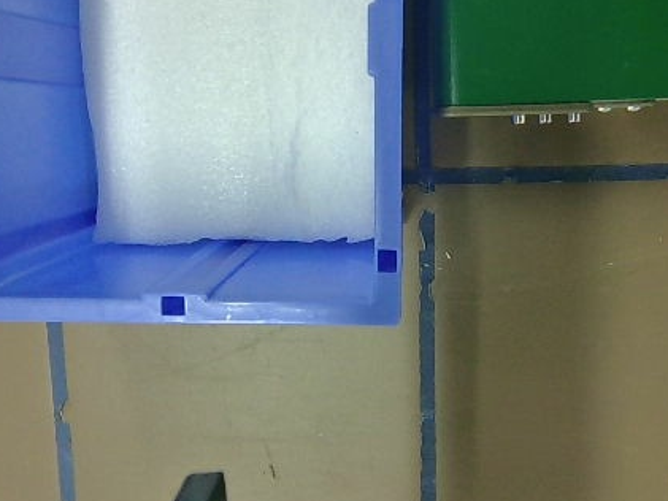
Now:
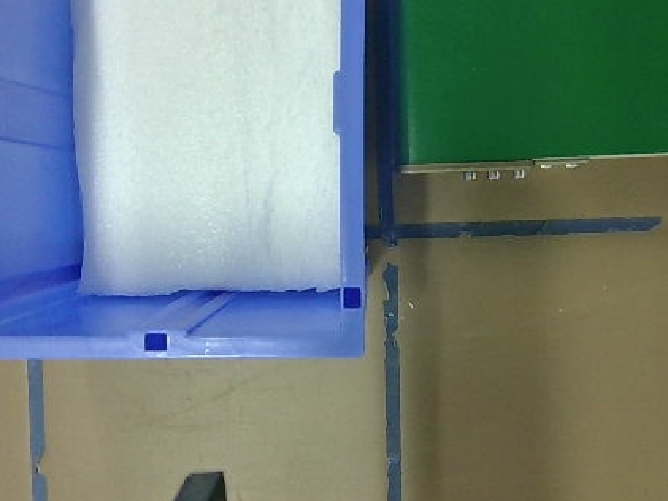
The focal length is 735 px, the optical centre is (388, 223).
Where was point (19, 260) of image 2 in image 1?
[27, 210]
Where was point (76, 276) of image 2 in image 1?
[91, 222]
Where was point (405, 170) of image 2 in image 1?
[446, 113]
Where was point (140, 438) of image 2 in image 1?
[164, 388]
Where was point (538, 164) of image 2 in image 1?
[595, 106]
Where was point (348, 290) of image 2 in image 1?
[383, 253]
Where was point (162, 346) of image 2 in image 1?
[180, 310]
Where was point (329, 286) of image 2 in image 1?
[361, 236]
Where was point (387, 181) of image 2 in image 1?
[425, 119]
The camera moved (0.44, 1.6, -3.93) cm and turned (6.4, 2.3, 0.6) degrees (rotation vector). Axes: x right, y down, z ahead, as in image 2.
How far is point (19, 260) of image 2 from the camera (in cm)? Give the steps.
Match in image 1: (27, 210)
Lens distortion: small
Corrected for the turn = (27, 210) rotated by (-6.4, -2.3, -0.6) degrees = (-12, 297)
Parallax in y = 297 - 260 = 37 px
Pixels from centre = 297 - 223 = 74 px
Depth = (focal length * move down - pixels from centre * move ahead) / parallax = (735 * 1.6 - 74 * (-3.93)) / 37 = (1176 - (-290.82)) / 37 = 1466.82 / 37 = 39.6 cm
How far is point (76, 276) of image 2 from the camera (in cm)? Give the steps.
Match in image 1: (91, 222)
Lens distortion: small
Corrected for the turn = (91, 222) rotated by (-6.4, -2.3, -0.6) degrees = (54, 308)
Parallax in y = 308 - 276 = 32 px
Pixels from centre = 308 - 223 = 85 px
Depth = (focal length * move down - pixels from centre * move ahead) / parallax = (735 * 1.6 - 85 * (-3.93)) / 32 = (1176 - (-334.05)) / 32 = 1510.05 / 32 = 47.2 cm
